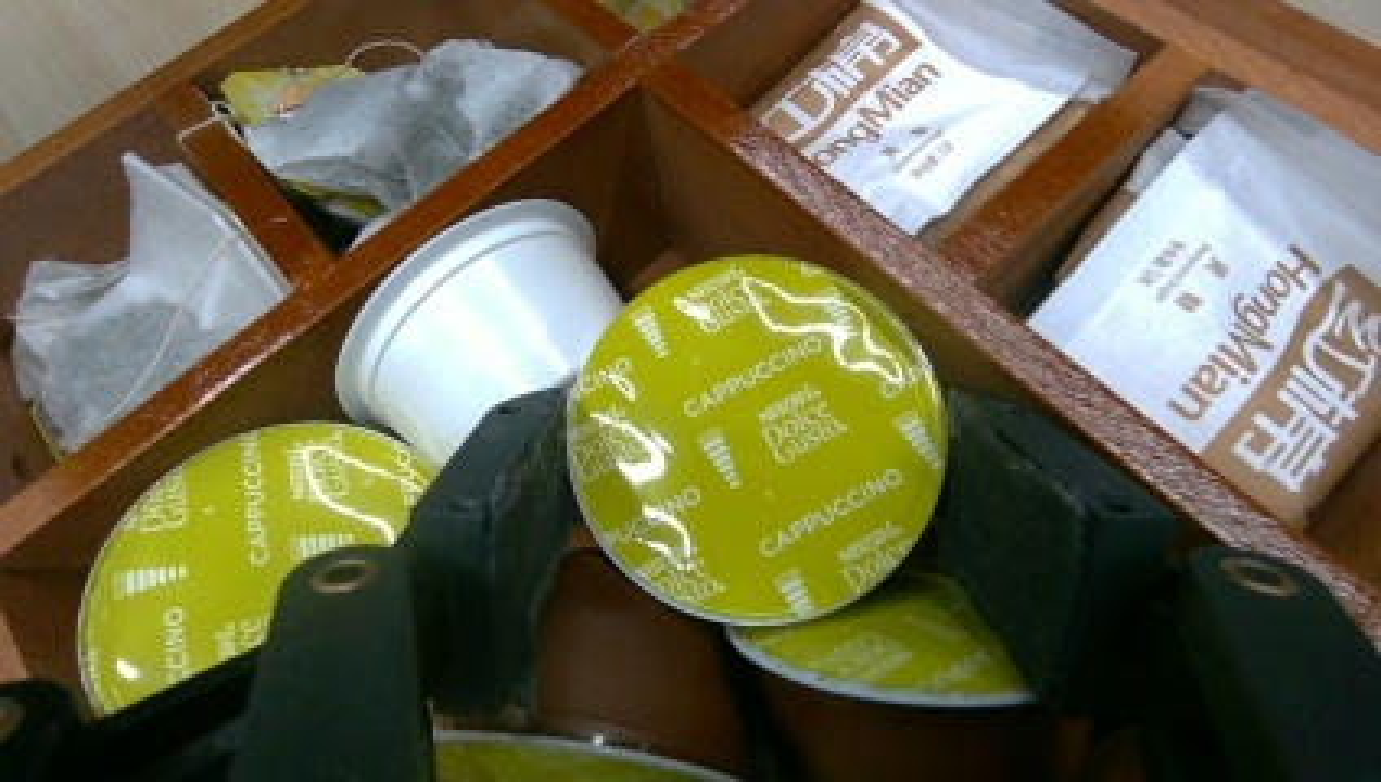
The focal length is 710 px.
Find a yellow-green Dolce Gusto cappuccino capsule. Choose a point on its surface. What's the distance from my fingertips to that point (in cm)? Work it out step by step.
Where the fingertips would meet: at (744, 445), depth ≈ 11.2 cm
Yellow-green Dolce Gusto cappuccino capsule: at (754, 438), depth ≈ 8.4 cm
Ahead = object depth − fingertip depth = 8.4 − 11.2 = -2.8 cm
Right of the fingertips ≈ -0.1 cm
Down from the fingertips ≈ -0.3 cm
Straight-line distance = √(ahead² + right² + down²) = √((-2.8)² + (-0.1)² + (-0.3)²) = 2.8 cm
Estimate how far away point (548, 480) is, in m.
0.083
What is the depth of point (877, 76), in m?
0.132
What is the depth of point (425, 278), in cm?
11.0
